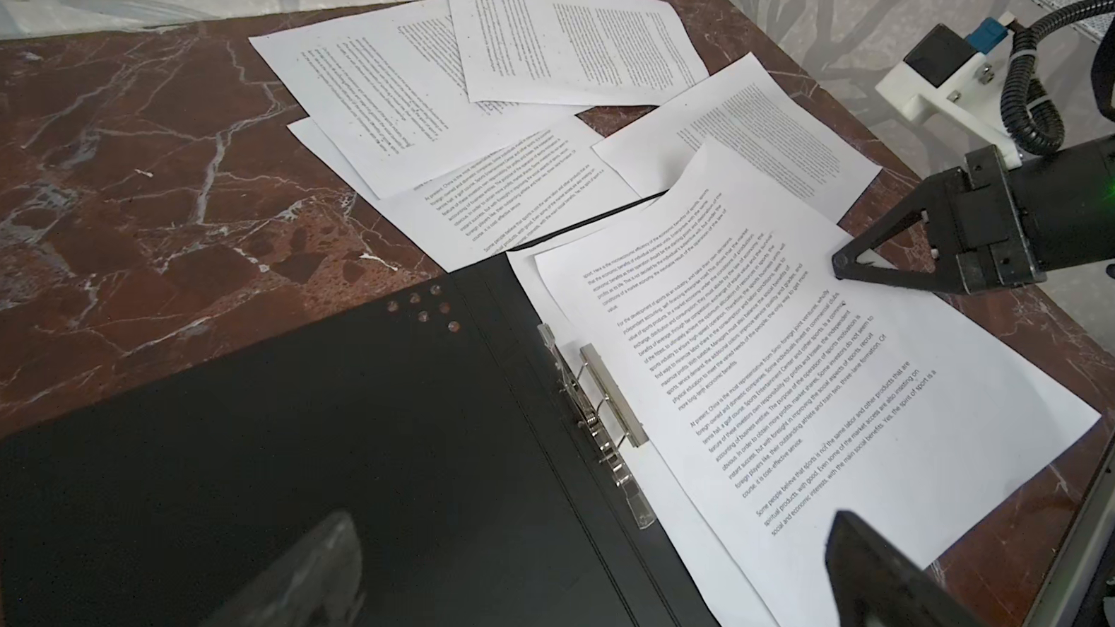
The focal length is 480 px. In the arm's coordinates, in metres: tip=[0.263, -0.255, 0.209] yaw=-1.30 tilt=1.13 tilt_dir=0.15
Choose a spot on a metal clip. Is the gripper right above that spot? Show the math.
Metal clip: pixel (613, 389)
Going straight down, the gripper lands at: (489, 614)
Gap right in the picture: about 0.062 m
Gap up in the picture: about 0.110 m
Picture right, in the arm's axes = (cos(yaw), sin(yaw)) = (cos(-1.30), sin(-1.30)) = (0.267, -0.964)
Picture up, in the arm's axes = (-sin(yaw), cos(yaw)) = (0.964, 0.267)
Move = gap right * picture right + gap up * picture up = 0.062 * (0.267, -0.964) + 0.110 * (0.964, 0.267) = (0.123, -0.030) m
New position = tip + move = (0.263, -0.255) + (0.123, -0.030) = (0.386, -0.285) m
Distance to move = sqrt(0.123^2 + (-0.030)^2) = 0.127 m
Lined up (within 0.02 m)? 0.127 >= 0.02, so no
